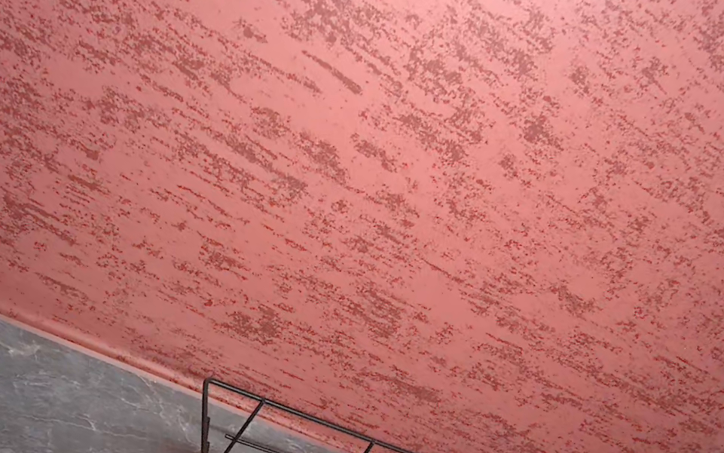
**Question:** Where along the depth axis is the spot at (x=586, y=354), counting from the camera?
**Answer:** ~28.3 in.

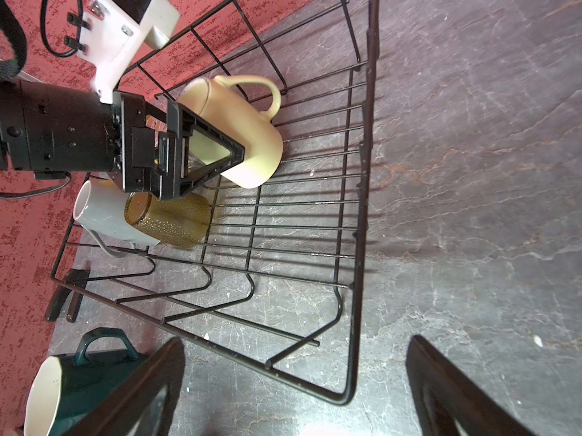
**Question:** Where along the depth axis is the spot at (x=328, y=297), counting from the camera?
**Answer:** ~9.9 in.

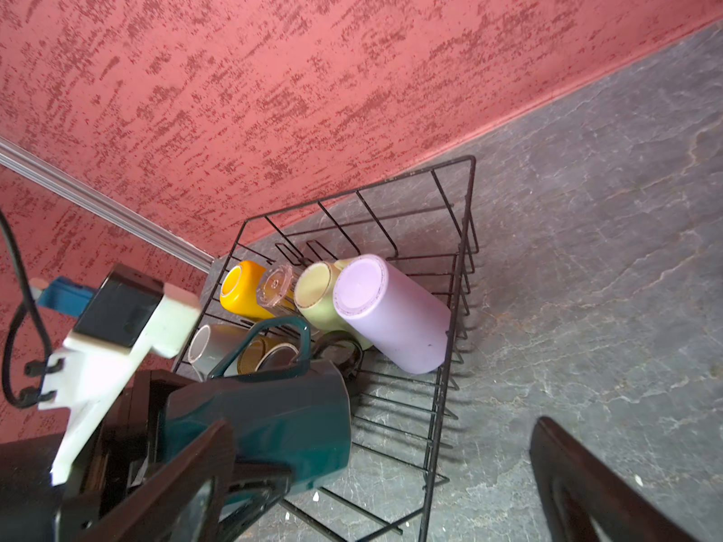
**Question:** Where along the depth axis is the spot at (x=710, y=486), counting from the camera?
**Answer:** ~7.9 in.

